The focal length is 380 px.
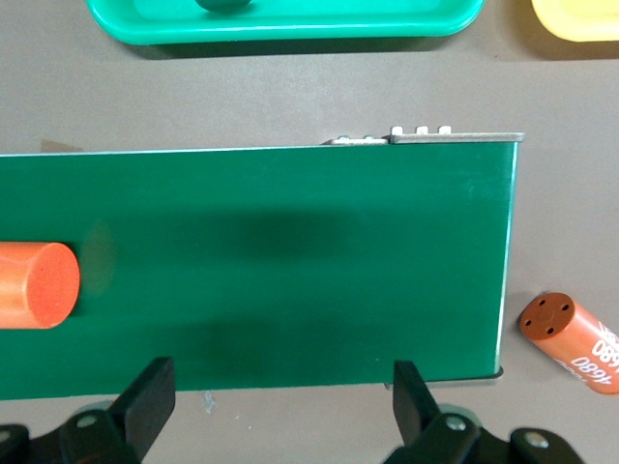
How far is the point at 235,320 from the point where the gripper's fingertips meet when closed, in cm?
7.2

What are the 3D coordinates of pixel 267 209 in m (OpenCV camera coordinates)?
(-0.025, -0.014, 0.214)

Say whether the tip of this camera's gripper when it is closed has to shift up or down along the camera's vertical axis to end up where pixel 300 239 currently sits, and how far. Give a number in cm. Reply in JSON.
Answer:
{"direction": "up", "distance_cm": 5.6}

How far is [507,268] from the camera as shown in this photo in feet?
0.762

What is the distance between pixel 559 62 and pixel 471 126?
7.6cm

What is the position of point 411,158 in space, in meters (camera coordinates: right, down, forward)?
(0.056, -0.043, 0.211)

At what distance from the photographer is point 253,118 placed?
27.1 centimetres

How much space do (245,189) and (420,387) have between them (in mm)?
137

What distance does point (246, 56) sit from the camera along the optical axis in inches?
10.33

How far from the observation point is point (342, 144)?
0.210 m

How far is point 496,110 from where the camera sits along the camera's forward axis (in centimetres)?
27.6

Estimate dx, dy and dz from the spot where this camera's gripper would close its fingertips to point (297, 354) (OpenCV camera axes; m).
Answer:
(0.002, 0.015, 0.068)

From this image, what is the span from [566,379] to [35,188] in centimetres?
42.5

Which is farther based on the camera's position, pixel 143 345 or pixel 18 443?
pixel 143 345

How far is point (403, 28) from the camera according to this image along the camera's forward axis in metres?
0.239

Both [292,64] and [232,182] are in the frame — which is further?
[292,64]

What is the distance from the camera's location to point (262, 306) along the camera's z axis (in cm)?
22.5

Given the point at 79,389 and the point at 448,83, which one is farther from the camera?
the point at 448,83

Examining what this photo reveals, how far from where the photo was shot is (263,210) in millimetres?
214

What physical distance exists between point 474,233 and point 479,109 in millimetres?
109

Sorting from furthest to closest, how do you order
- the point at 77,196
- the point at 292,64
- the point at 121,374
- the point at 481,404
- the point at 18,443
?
the point at 481,404 > the point at 292,64 > the point at 121,374 > the point at 77,196 > the point at 18,443

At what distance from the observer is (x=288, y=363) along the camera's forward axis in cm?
23.3

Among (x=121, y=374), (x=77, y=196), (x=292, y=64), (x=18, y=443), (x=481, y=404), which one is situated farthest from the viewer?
(x=481, y=404)

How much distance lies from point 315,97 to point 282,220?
10.8 centimetres

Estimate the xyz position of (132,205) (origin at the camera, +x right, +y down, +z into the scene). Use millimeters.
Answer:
(-102, -16, 210)

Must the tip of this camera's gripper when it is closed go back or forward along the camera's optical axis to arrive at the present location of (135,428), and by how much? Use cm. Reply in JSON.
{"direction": "back", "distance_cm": 4.7}

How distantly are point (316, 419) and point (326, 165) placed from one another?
229 millimetres
